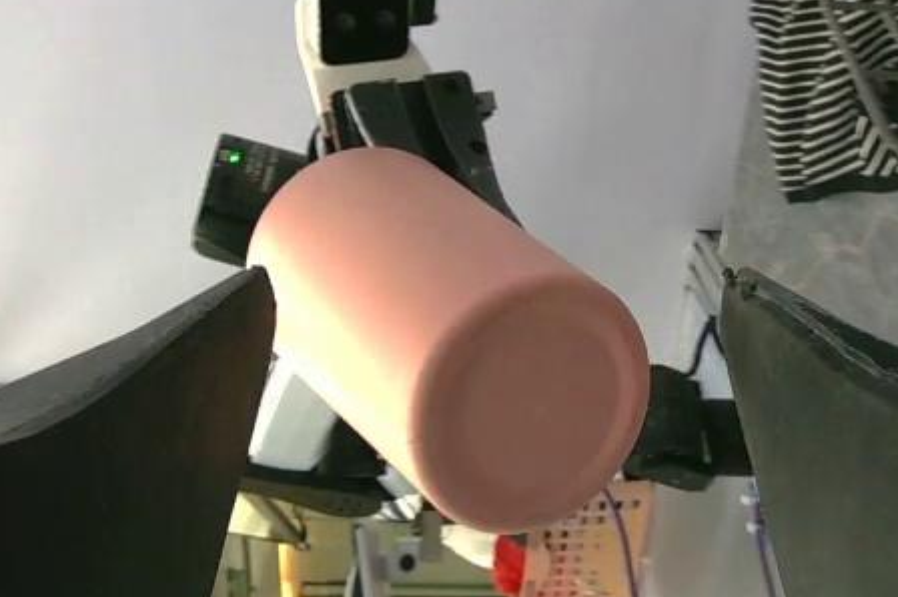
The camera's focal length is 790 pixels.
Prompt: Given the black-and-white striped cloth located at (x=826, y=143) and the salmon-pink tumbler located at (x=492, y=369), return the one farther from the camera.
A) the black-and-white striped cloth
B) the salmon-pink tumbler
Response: A

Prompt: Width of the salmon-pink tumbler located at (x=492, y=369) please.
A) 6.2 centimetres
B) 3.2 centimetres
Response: A

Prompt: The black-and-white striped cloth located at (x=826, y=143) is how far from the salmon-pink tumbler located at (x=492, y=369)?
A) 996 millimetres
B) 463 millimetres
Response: B

